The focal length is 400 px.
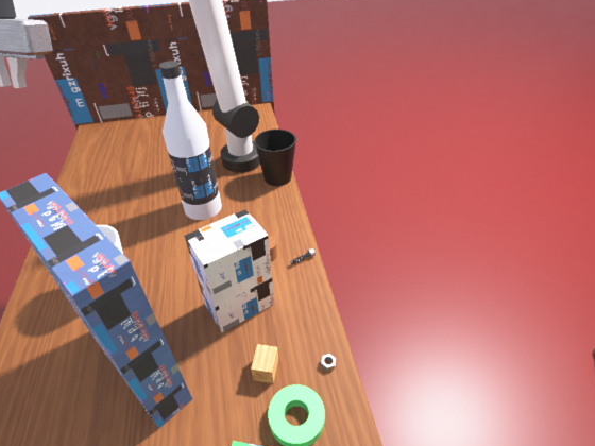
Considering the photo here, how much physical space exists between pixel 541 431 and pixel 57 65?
1648 mm

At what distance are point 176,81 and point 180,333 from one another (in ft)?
1.305

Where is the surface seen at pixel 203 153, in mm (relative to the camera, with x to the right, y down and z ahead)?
(-169, -125, 716)

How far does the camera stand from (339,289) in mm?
1565

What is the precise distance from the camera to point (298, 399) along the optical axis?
0.526 m

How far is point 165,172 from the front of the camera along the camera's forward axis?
0.927 metres

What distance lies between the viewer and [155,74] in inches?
41.25

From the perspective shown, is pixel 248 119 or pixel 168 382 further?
pixel 248 119

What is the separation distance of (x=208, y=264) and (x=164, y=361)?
4.89 inches

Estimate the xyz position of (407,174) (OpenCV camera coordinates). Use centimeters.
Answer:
(56.8, -25.1, 208.7)

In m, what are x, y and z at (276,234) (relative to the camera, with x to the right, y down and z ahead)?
(-0.040, 0.021, 0.773)

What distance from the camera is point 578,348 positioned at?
4.491 ft

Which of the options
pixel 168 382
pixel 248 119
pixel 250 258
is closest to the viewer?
pixel 168 382

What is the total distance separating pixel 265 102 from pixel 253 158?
33.0cm

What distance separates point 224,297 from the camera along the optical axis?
57.3 cm

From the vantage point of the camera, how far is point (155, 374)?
18.07 inches

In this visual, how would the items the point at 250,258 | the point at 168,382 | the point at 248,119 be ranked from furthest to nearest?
the point at 248,119 > the point at 250,258 > the point at 168,382

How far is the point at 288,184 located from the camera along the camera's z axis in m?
0.885

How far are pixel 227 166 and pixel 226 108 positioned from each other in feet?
0.454

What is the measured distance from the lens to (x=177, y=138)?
678 millimetres

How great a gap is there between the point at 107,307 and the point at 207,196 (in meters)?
0.435

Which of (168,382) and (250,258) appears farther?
(250,258)
